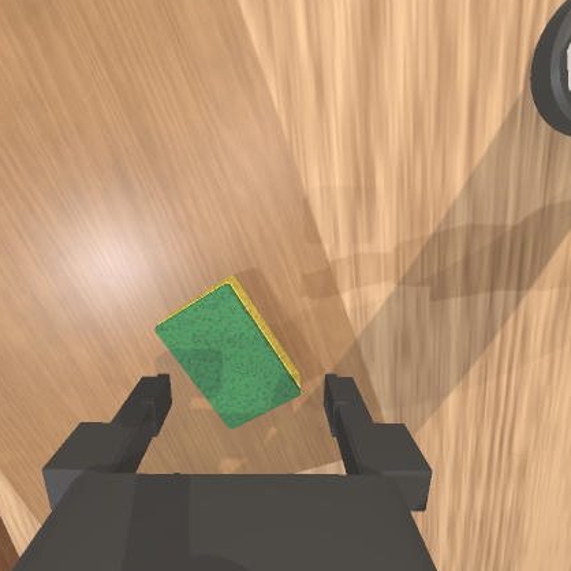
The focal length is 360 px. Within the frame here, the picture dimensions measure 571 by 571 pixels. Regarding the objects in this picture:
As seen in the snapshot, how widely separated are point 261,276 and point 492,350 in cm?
19.6

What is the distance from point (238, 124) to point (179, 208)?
72mm

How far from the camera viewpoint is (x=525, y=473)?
1.069 ft

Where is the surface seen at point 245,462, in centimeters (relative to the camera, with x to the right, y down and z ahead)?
(-3.8, 16.7, 32.4)

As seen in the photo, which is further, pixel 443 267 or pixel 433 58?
pixel 443 267

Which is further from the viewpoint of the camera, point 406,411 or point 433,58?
point 406,411

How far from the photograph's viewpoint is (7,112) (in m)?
0.249

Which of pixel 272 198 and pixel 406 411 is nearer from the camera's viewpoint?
pixel 272 198

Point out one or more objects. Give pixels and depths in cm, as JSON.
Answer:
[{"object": "sponge", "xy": [230, 353], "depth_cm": 26.1}]

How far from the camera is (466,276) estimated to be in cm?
28.0

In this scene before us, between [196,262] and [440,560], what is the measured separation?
38.2 cm

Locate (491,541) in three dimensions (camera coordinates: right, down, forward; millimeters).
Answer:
(201, 252, 347)

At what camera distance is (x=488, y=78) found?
0.811 ft

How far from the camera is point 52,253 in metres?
0.274

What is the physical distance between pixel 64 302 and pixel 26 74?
0.163 metres

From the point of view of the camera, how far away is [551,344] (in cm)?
29.4

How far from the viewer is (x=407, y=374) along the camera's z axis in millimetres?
301

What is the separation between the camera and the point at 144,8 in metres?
0.235
